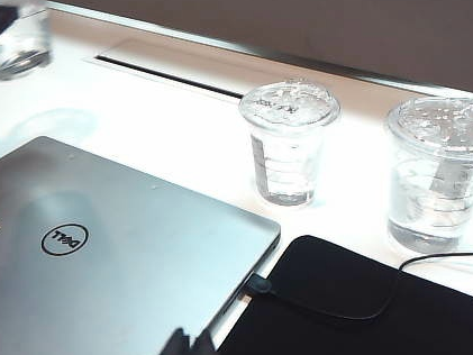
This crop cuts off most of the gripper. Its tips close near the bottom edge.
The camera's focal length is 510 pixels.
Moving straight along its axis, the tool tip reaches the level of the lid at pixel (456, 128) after 30.6 centimeters.
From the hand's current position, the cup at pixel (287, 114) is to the right.
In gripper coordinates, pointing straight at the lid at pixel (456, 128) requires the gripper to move down.
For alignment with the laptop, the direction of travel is left.
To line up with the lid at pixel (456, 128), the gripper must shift right.
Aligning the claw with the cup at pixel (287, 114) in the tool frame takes 4.2 centimeters to the right and 13.3 centimeters down.
